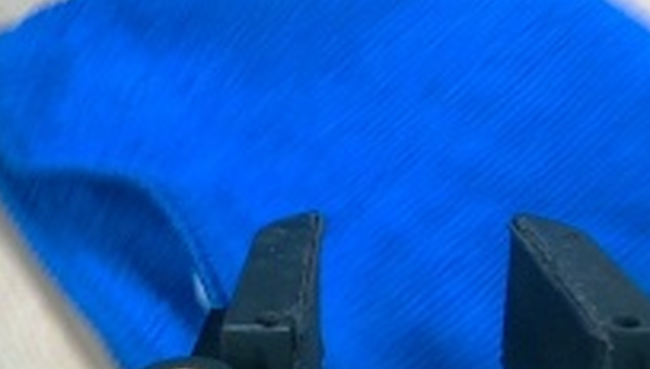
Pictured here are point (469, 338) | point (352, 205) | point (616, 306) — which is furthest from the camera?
point (352, 205)

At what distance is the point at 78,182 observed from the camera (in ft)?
0.514

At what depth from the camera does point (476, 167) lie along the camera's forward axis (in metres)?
0.153

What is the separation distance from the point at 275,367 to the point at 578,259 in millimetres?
39

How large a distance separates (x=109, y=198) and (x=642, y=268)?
4.44 inches

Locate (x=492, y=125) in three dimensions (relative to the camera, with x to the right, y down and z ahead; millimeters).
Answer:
(38, -13, 156)

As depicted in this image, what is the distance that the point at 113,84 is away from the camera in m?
0.171

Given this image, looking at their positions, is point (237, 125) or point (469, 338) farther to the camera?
point (237, 125)

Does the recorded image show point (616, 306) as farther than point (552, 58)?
No

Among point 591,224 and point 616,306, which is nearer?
point 616,306

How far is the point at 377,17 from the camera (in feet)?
0.552

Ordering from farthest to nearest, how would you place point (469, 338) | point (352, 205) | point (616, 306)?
point (352, 205) → point (469, 338) → point (616, 306)

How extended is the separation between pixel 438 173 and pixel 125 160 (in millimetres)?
71

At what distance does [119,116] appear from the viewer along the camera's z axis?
16.8 centimetres

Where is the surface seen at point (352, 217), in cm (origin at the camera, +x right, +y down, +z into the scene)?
(0.6, 0.7, 15.1)

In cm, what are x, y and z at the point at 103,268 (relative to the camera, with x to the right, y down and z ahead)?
(-4.7, 1.8, 14.8)

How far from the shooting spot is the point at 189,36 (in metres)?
0.173

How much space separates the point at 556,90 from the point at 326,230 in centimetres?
6.1

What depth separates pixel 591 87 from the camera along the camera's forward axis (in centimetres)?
15.5

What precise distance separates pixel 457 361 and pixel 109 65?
10.9 cm

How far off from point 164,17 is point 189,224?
6.0 cm

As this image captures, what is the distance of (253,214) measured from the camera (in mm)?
152

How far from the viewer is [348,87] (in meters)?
0.164
